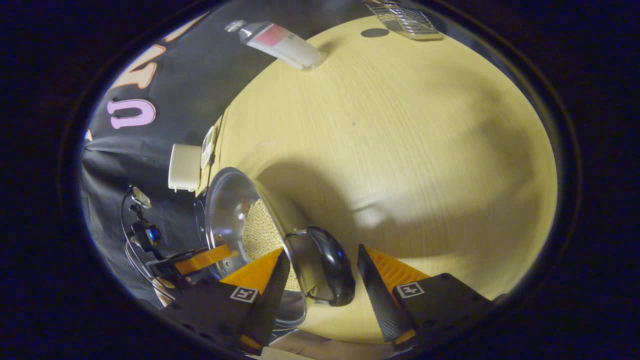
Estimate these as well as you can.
Q: Which lies at the greater depth: point x=271, y=165 or point x=431, y=252?
A: point x=271, y=165
Q: Work out how far point x=271, y=165 is from point x=431, y=252.
A: 258 mm
Q: What depth does the camera see point x=357, y=226 at?
A: 162 mm
Q: distance camera point x=368, y=129
A: 162 mm
Q: Does the camera see point x=408, y=161 from a shorter distance than point x=348, y=155? Reply YES or NO.
A: YES
Q: Can you estimate how far point x=348, y=155 is from point x=383, y=218?
A: 85 mm
Q: Based on this photo, what's the distance between point x=357, y=226 and point x=408, y=161?
A: 91 mm
Q: Camera-to-point x=383, y=218 range?
A: 147 mm
